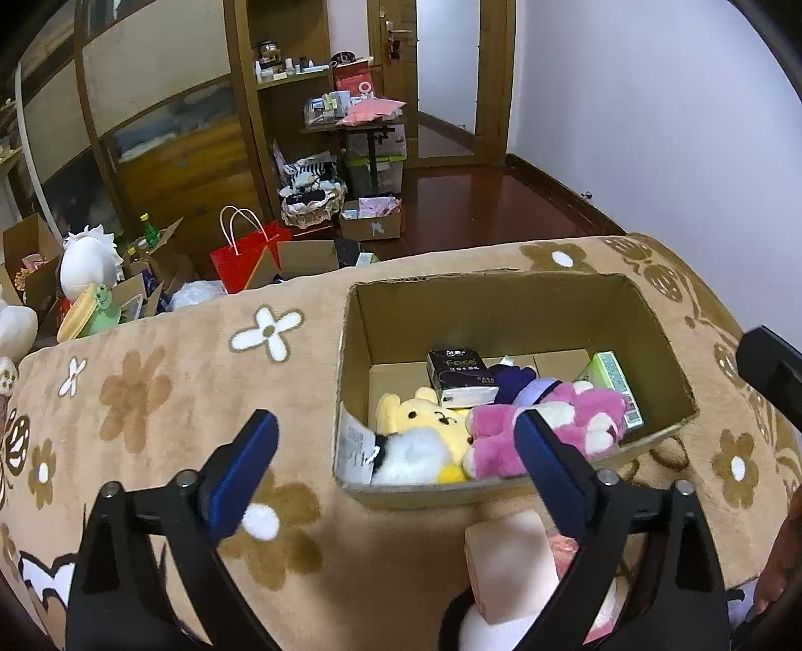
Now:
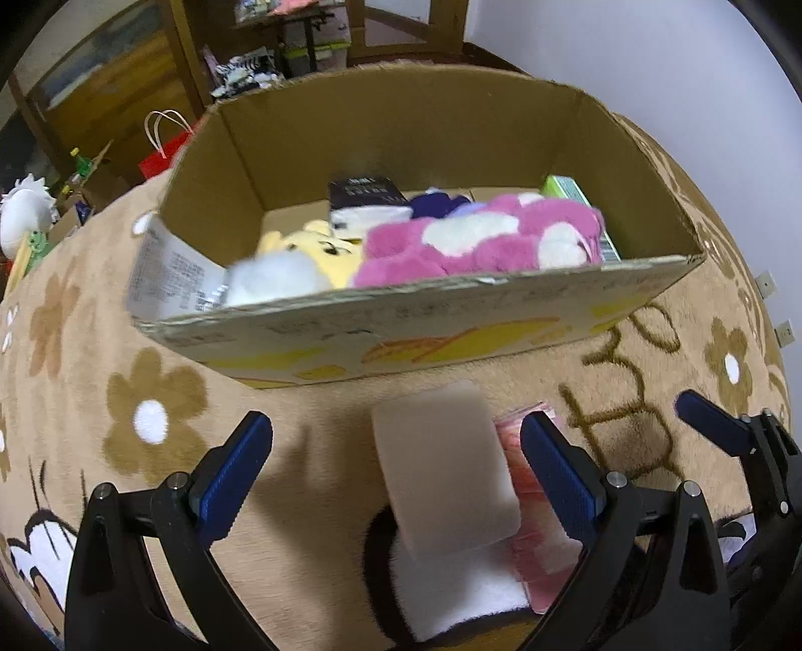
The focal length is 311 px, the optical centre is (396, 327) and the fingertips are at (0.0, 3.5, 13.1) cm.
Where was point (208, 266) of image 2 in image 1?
[364, 431]
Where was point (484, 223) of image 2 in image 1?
[553, 413]
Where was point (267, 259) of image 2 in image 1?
[412, 436]
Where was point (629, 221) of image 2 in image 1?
[649, 385]
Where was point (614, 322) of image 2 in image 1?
[635, 457]
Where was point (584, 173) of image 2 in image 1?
[620, 343]
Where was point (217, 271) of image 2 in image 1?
[369, 434]
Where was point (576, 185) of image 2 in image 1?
[614, 357]
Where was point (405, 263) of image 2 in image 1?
[504, 444]
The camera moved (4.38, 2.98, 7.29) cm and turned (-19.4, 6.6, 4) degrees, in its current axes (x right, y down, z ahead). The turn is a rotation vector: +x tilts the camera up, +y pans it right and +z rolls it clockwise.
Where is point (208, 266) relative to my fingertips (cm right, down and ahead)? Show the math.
Same point in image 1: (364, 431)
Lens distortion: too large to triangulate
Estimated depth: about 11.3 cm
Right of the camera: about -8.1 cm
Down from the camera: about -2.6 cm
From the fingertips = (right, down, depth) - fingertips = (-8.1, -2.6, 11.3) - (0.0, 3.5, 13.1) = (-8.1, -6.1, -1.8) cm
Is that point where the fingertips would close? no
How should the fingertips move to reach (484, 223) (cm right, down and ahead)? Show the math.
Same point in image 1: (553, 413)
Lens distortion: too large to triangulate
Estimated depth: about 11.8 cm
Right of the camera: about 3.6 cm
Down from the camera: about -4.3 cm
From the fingertips = (right, down, depth) - fingertips = (3.6, -4.3, 11.8) - (0.0, 3.5, 13.1) = (3.6, -7.8, -1.3) cm
Is that point where the fingertips would close? no
